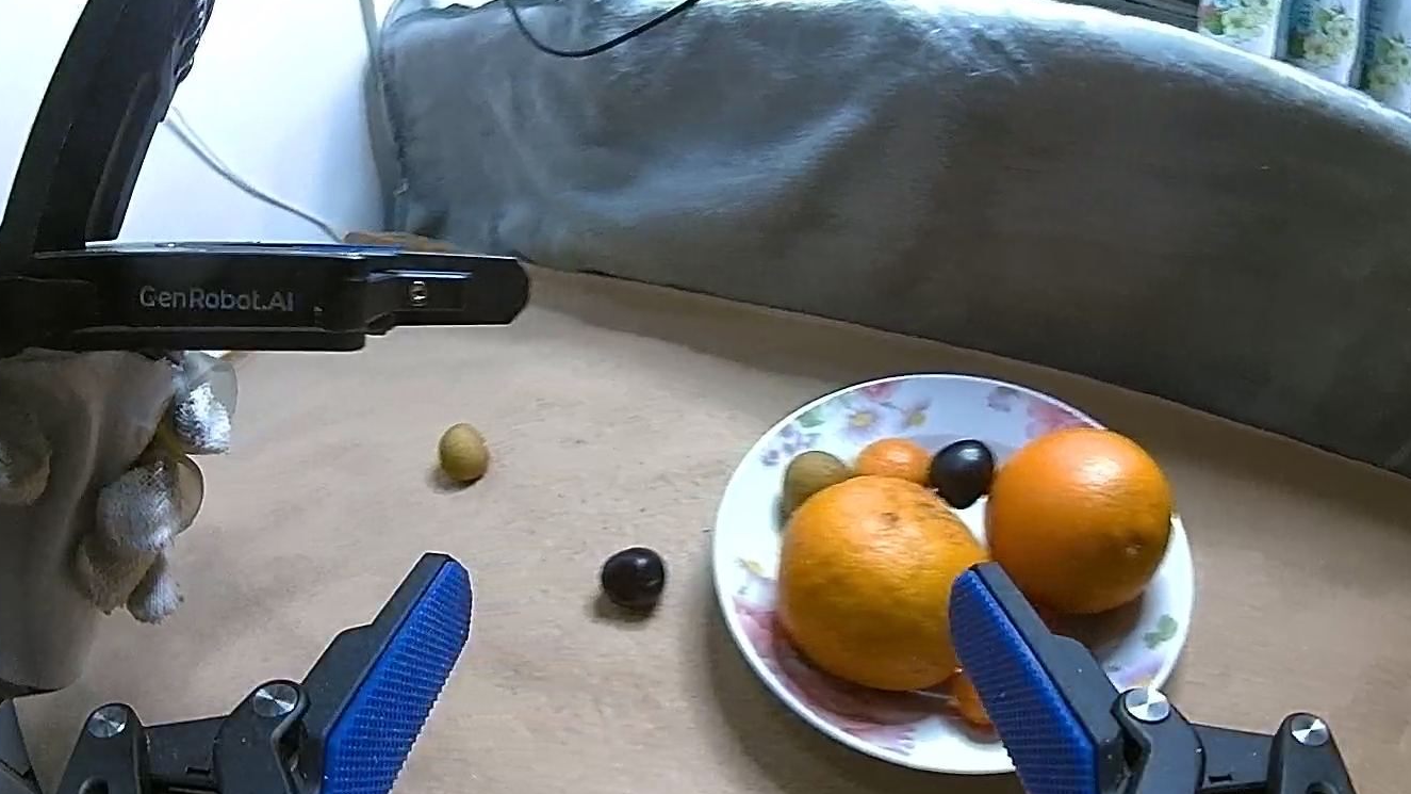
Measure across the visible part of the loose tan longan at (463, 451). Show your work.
Actual size ≈ 3.1 cm
Edges: (463, 422), (463, 487)
Size in pixels = 487 − 422 = 65 px
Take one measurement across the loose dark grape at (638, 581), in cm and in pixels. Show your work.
Actual size ≈ 2.5 cm
Edges: (600, 581), (666, 581)
Size in pixels = 666 − 600 = 66 px
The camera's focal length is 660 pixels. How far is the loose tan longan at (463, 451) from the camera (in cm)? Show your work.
Depth = focal length × actual size / size in pixels = 660 × 3.1 / 65 = 31.5 cm
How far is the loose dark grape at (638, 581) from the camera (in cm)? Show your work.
Depth = focal length × actual size / size in pixels = 660 × 2.5 / 66 = 25.0 cm
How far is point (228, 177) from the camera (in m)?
0.371
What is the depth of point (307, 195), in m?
0.437
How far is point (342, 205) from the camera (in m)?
0.467
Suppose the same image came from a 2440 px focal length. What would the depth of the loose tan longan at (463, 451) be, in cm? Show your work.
Depth = focal length × actual size / size in pixels = 2440 × 3.1 / 65 = 116.4 cm
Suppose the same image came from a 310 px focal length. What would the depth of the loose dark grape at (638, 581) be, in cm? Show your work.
Depth = focal length × actual size / size in pixels = 310 × 2.5 / 66 = 11.7 cm
